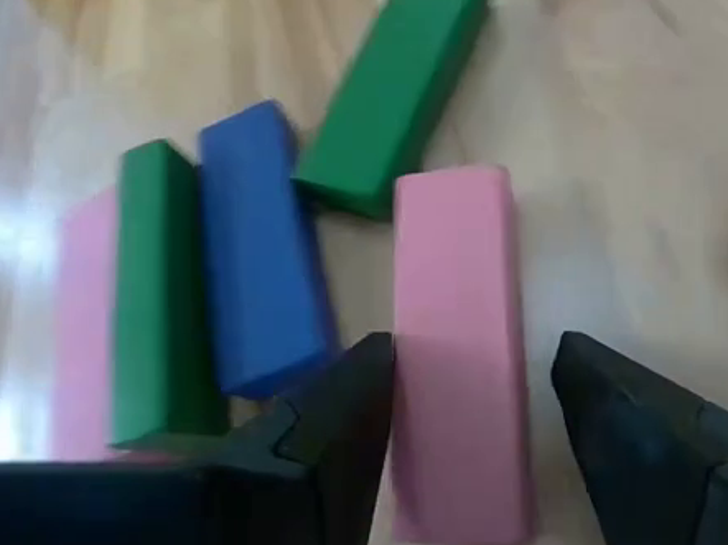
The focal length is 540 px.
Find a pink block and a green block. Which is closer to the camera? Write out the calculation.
Pink block: pixel (458, 427), depth ≈ 9.5 cm
Green block: pixel (392, 94), depth ≈ 12.6 cm
Compare the depths: 9.5 < 12.6
Closer to the camera: pink block
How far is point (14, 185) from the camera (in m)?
0.170
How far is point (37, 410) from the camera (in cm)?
13.4
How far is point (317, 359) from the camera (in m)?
0.106
